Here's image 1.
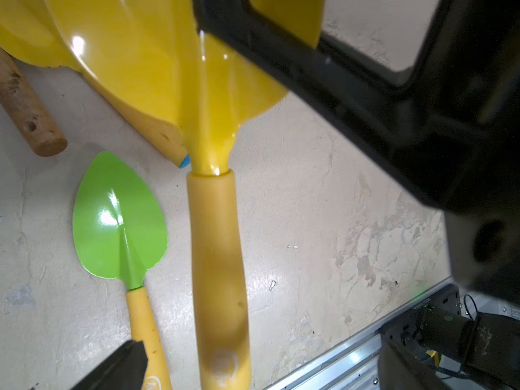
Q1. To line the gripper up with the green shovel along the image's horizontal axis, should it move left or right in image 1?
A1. left

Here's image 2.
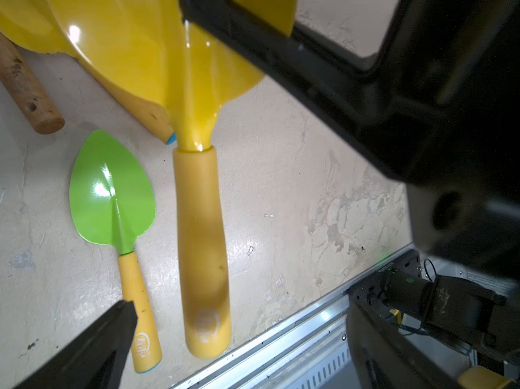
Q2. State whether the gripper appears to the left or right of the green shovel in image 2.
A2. right

